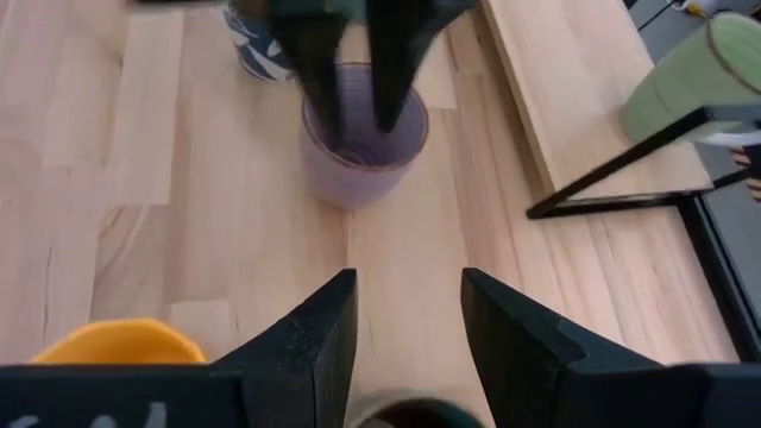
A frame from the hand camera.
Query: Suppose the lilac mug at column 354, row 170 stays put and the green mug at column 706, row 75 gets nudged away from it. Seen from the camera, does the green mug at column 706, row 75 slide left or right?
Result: Right
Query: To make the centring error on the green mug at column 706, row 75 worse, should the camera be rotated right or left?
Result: Left
